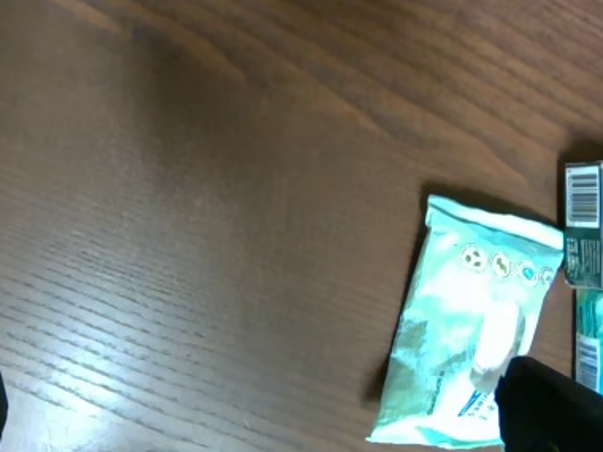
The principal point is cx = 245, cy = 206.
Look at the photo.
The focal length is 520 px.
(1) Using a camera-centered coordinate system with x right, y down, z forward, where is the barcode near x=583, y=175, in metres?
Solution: [0.172, -0.016, 0.261]
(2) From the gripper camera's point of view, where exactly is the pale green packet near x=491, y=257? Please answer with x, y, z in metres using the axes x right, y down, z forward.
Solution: [0.116, 0.025, 0.244]
